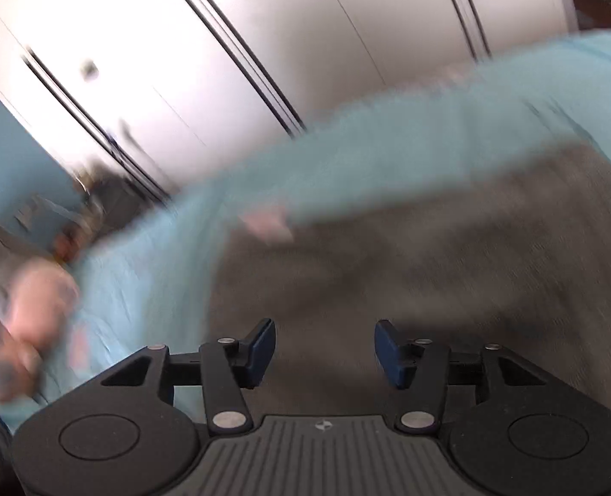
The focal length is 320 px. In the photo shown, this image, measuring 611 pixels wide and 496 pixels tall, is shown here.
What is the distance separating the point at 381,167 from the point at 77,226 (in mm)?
1700

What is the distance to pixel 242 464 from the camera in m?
0.044

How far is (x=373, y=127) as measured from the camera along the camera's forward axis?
387 mm

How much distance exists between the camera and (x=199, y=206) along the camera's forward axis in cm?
56.2

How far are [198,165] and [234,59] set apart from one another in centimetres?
60.1

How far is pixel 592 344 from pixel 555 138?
0.189m

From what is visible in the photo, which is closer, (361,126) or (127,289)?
(361,126)

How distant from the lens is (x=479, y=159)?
9.61 inches

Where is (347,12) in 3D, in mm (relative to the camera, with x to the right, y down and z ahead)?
(138, -868, 945)

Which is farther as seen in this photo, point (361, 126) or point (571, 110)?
point (361, 126)

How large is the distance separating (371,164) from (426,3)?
1.023 m

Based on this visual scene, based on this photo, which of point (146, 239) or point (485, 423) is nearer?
point (485, 423)

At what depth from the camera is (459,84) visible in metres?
0.350

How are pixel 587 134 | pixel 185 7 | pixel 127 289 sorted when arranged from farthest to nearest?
pixel 185 7, pixel 127 289, pixel 587 134

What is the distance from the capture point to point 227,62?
3.748 feet

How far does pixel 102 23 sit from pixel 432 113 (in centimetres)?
149.1

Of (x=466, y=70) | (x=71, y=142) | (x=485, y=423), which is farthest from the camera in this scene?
(x=71, y=142)

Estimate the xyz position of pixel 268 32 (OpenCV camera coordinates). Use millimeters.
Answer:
(-158, -831, 1035)

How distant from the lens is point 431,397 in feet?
0.204

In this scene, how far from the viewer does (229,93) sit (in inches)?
49.10

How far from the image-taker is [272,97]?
1253 mm

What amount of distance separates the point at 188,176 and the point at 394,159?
4.940 feet

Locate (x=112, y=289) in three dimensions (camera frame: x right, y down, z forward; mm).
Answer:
(-427, 90, 615)
